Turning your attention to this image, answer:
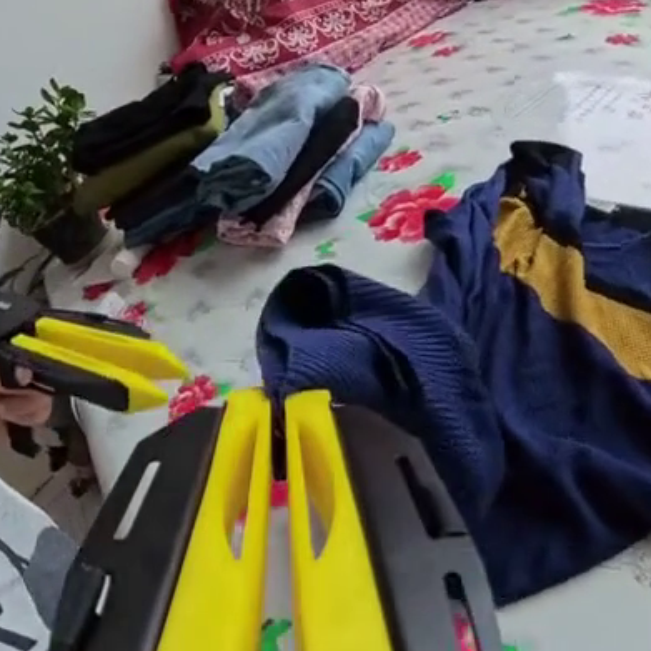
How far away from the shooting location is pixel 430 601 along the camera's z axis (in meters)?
0.063

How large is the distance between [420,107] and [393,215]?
380mm

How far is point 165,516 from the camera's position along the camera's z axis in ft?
0.241

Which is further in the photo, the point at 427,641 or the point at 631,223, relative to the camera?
the point at 631,223

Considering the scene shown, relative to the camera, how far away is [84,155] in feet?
2.655

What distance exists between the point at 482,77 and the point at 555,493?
34.67 inches

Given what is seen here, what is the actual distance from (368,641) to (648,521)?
300mm

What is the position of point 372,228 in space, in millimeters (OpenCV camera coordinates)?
(66, -134, 649)

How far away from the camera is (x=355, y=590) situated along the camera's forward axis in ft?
0.211

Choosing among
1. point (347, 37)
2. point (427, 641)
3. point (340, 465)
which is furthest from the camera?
point (347, 37)

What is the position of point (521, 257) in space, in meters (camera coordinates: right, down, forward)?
(0.205, -0.075, 0.471)

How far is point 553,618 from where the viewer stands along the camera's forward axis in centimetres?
24.4

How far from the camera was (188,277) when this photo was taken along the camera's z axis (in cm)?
78.9

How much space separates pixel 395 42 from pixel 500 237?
109.2cm

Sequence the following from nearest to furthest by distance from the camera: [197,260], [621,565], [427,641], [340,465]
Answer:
[427,641] → [340,465] → [621,565] → [197,260]

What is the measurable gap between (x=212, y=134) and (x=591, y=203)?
598 millimetres

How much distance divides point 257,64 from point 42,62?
2.329 ft

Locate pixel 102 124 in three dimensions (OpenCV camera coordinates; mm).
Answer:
(-426, -418, 826)

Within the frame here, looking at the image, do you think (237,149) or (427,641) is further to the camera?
(237,149)

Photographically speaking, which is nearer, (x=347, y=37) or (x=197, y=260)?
(x=197, y=260)

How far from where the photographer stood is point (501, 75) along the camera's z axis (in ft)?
2.821

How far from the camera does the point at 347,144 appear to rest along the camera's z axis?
28.30 inches

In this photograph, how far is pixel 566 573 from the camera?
0.257 meters
